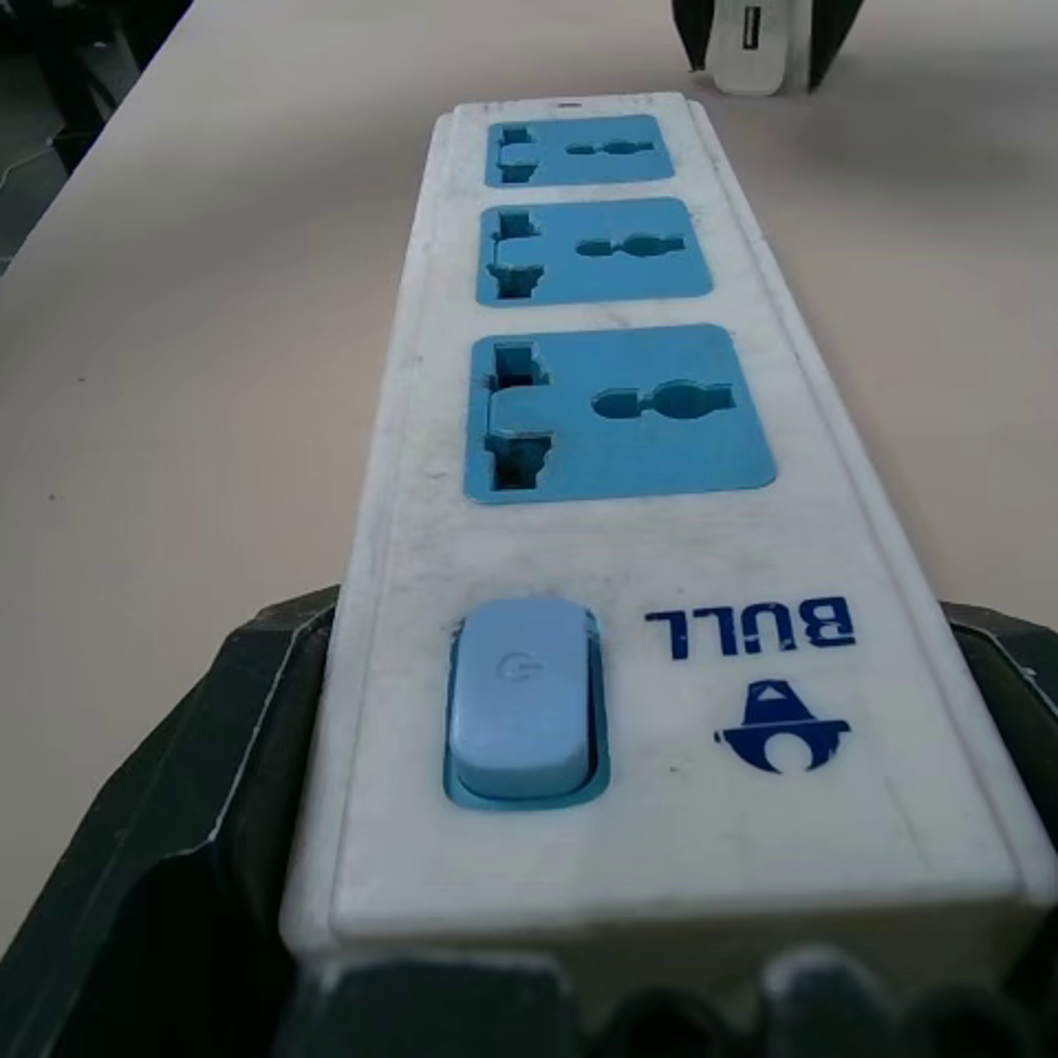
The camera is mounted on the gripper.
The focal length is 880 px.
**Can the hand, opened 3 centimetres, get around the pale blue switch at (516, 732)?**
Yes.

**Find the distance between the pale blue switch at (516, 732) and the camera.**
Seen from the camera, the pale blue switch at (516, 732) lies at a depth of 6.5 centimetres.

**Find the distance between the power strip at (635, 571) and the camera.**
From the lens, the power strip at (635, 571) is about 8.0 centimetres away.

